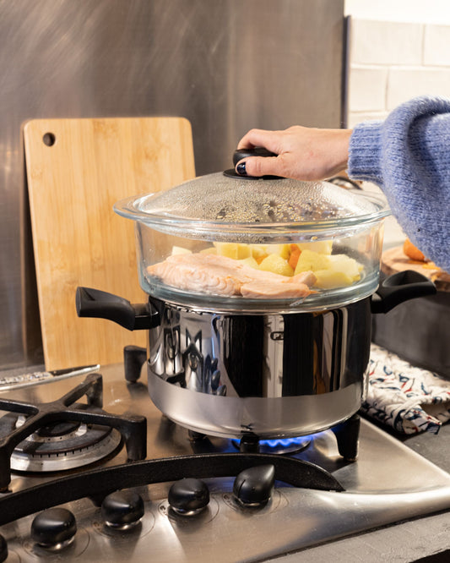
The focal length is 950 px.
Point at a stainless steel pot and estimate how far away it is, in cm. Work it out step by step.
Location: (262, 326)
Edges: (79, 301), (434, 288)
Size in pixels = sqrt((434 - 79)**2 + (301 - 288)**2) = 355 px
Physical size ~ 37.4 cm
Distance from the camera = focal length * physical size / size in pixels = 950 * 37.4 / 355 = 100.1 cm
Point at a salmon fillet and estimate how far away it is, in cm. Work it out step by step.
Location: (228, 277)
Edges: (149, 267), (309, 287)
Size in pixels = sqrt((309 - 149)**2 + (287 - 267)**2) = 161 px
Physical size ~ 16.8 cm
Distance from the camera = focal length * physical size / size in pixels = 950 * 16.8 / 161 = 99.1 cm
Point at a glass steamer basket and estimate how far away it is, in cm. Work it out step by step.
Location: (258, 241)
Edges: (137, 238), (380, 243)
Size in pixels = sqrt((380 - 137)**2 + (243 - 238)**2) = 243 px
Physical size ~ 25.8 cm
Distance from the camera = focal length * physical size / size in pixels = 950 * 25.8 / 243 = 100.9 cm
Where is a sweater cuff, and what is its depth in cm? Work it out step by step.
Location: (365, 152)
Edges: (365, 180), (367, 122)
Size in pixels = sqrt((367 - 365)**2 + (180 - 122)**2) = 58 px
Physical size ~ 5.9 cm
Distance from the camera = focal length * physical size / size in pixels = 950 * 5.9 / 58 = 96.6 cm
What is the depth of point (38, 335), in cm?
140.0
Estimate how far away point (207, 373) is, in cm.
99.3
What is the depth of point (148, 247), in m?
1.07
